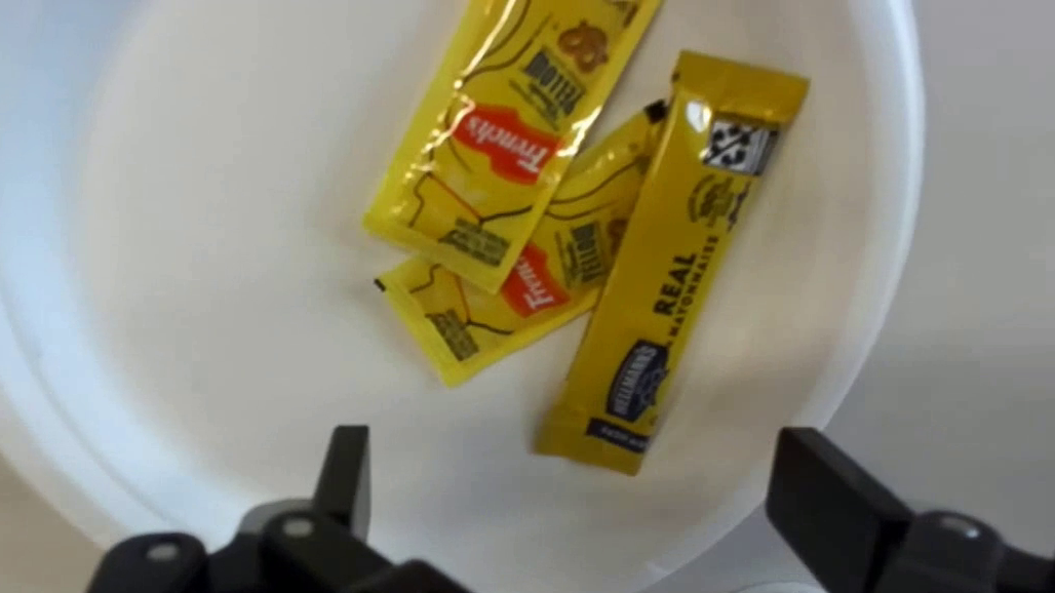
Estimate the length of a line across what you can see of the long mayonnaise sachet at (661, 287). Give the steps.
Real size ≈ 10.7 cm
Edge pixels: (594, 466), (746, 63)
Size in pixels = sqrt((746 - 594)^2 + (466 - 63)^2) = 431 px
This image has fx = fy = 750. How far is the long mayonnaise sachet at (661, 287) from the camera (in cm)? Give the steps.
Depth = focal length * real size / size in pixels = 750 * 10.7 / 431 = 18.6 cm
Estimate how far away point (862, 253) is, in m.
0.19
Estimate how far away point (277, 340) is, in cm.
19.8
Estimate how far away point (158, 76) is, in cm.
16.9
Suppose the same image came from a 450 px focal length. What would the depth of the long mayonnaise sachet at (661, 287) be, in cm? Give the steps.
Depth = focal length * real size / size in pixels = 450 * 10.7 / 431 = 11.2 cm
